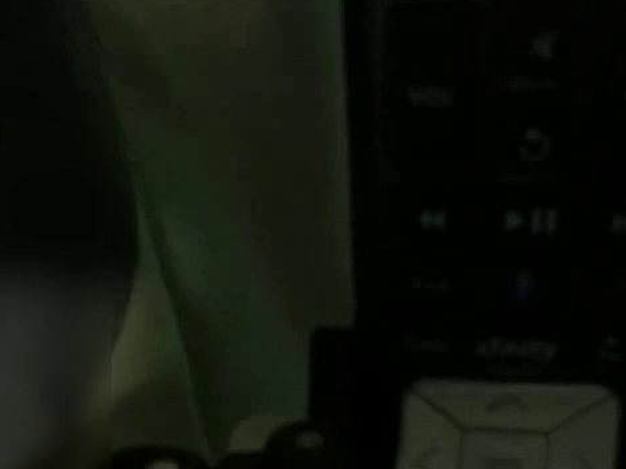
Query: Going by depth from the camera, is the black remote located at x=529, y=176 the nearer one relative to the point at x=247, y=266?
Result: yep
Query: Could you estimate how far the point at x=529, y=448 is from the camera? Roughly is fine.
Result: 146 millimeters
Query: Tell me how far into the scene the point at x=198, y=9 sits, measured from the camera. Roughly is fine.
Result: 189 millimeters
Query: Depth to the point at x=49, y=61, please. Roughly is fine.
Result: 137 millimeters
